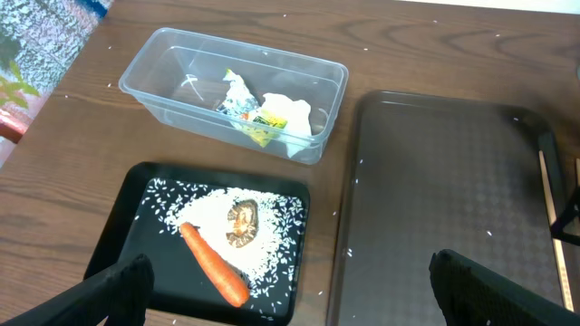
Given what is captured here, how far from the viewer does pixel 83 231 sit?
43.2cm

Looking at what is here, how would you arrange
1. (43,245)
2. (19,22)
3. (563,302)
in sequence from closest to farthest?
1. (563,302)
2. (43,245)
3. (19,22)

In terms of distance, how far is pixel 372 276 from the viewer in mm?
380

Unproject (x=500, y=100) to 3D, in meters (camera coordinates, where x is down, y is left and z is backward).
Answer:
(-0.105, -0.347, -0.485)

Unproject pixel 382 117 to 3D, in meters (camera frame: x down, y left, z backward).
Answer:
(-0.075, -0.148, -0.481)

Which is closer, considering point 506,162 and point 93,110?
point 506,162

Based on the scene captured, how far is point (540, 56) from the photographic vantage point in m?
0.518

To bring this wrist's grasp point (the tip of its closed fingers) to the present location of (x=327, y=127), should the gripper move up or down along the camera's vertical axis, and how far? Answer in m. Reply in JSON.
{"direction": "up", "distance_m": 0.079}

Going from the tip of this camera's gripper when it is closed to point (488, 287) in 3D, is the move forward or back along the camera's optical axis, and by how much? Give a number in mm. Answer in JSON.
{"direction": "back", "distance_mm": 26}

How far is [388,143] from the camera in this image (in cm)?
46.1

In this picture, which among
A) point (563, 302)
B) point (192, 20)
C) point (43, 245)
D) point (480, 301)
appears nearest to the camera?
point (480, 301)

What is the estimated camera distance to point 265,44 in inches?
22.47

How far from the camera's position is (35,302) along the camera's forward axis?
39.5 centimetres

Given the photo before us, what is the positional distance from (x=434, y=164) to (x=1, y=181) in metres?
0.693

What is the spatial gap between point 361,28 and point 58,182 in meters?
0.600

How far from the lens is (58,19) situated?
0.551m

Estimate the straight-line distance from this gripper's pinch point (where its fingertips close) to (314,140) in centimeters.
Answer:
28.0

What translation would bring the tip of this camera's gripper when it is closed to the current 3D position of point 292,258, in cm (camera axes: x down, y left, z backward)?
(9.5, -0.1, -30.0)

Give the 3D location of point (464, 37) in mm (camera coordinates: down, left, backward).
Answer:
(-236, -324, -548)

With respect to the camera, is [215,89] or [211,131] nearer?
[211,131]

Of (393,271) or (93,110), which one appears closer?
(393,271)

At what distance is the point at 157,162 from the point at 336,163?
28.7cm

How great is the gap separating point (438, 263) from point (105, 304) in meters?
0.095

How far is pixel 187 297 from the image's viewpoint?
38.2 cm

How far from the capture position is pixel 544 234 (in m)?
0.388

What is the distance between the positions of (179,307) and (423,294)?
31.1 centimetres

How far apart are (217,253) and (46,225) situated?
10.87 inches
